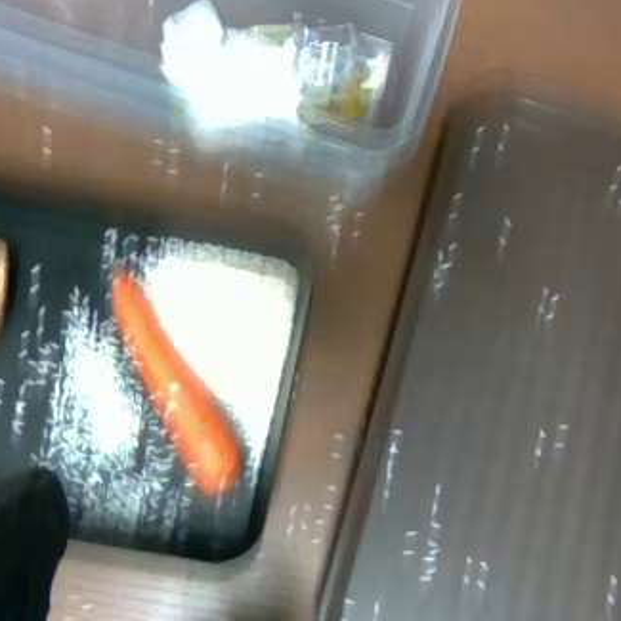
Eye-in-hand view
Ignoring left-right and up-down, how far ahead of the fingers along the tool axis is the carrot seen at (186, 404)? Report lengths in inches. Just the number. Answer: 8.6
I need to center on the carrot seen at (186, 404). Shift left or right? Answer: left
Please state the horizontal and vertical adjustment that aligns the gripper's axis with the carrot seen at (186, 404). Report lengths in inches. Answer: left: 4.0 and down: 5.9
